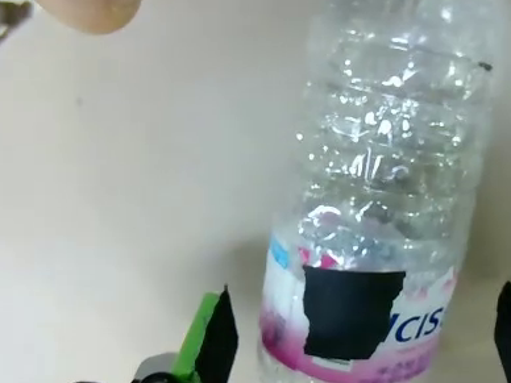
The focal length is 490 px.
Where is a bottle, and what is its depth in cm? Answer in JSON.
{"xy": [372, 227], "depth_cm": 11.0}
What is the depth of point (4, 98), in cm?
18.6
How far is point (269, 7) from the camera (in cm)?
15.4
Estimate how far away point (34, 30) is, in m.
0.175
